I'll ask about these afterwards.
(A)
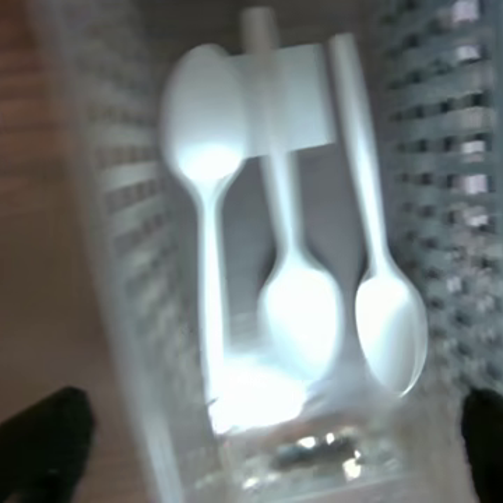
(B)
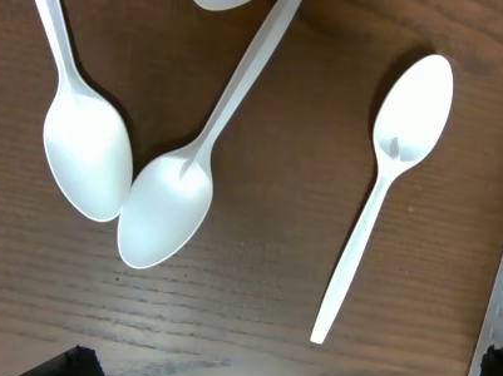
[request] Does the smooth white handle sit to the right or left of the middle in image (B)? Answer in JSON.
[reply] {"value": "right"}
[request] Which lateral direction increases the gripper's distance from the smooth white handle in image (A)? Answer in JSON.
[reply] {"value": "left"}
